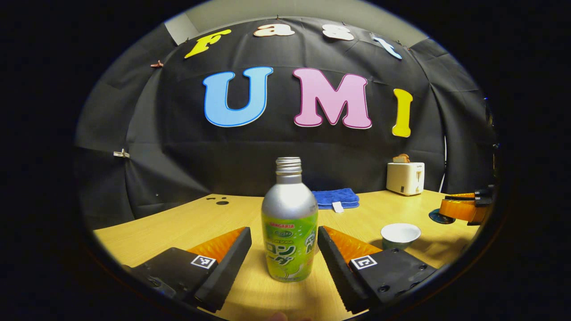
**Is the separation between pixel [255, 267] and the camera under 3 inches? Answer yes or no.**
No.

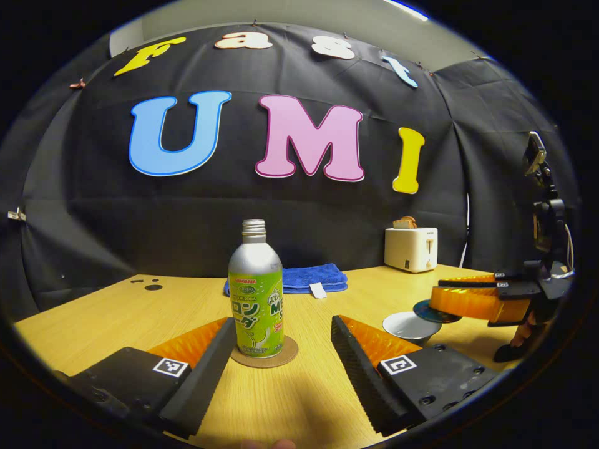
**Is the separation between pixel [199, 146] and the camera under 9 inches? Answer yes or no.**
No.

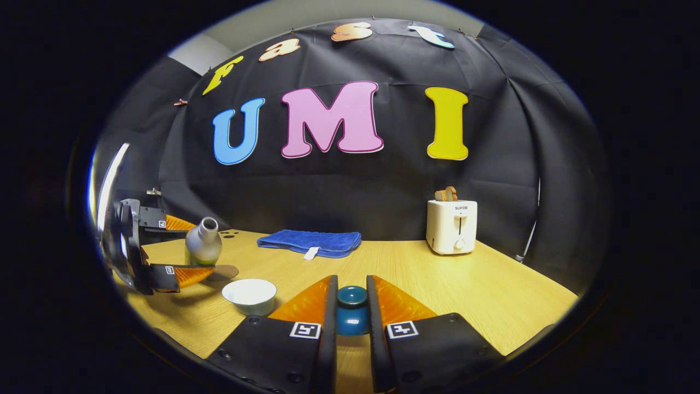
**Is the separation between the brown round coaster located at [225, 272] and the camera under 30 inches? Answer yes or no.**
Yes.

